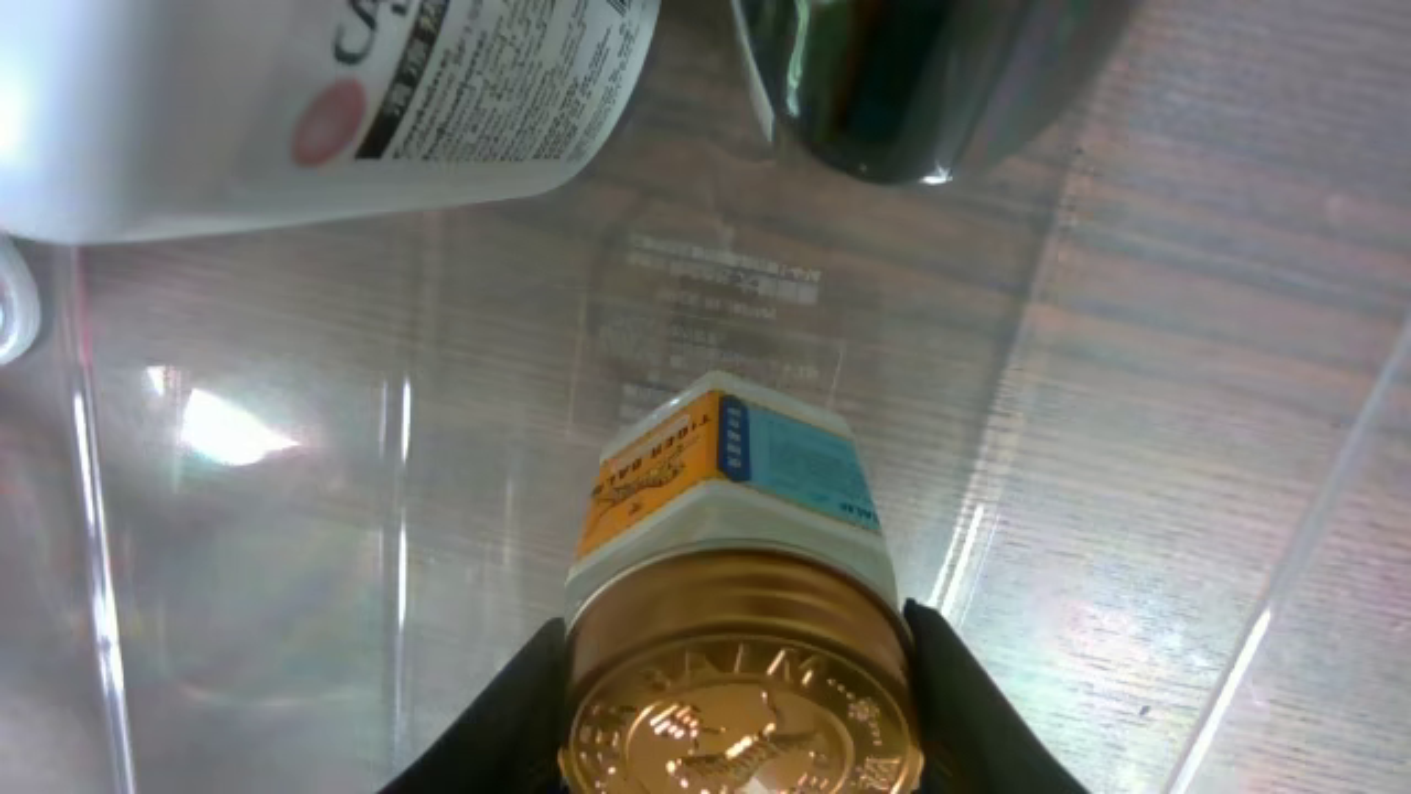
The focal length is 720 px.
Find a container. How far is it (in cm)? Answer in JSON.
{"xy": [741, 695], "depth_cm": 7.3}
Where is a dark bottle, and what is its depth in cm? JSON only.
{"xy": [918, 87], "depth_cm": 12.0}
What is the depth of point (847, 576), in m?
0.080
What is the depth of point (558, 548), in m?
0.155
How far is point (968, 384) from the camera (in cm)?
13.5
